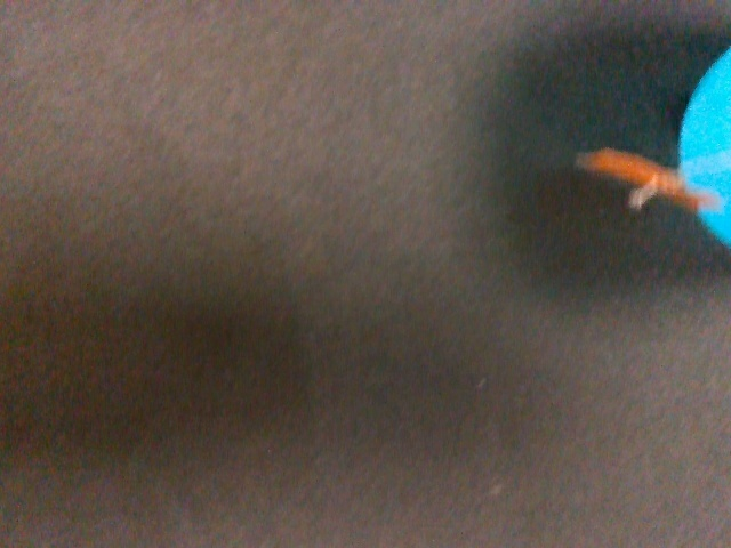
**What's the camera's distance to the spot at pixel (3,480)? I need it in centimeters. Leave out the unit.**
17.4

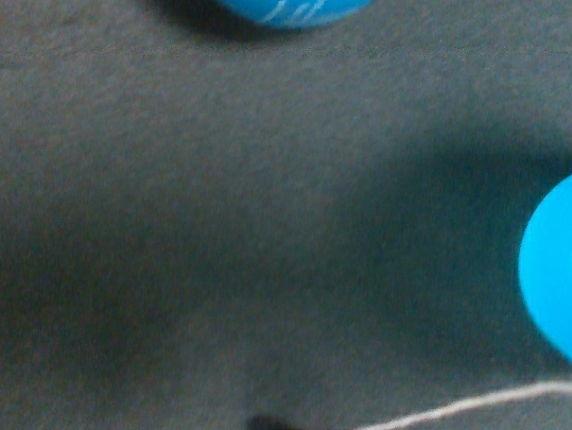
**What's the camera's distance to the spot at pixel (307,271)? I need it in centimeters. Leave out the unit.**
18.5

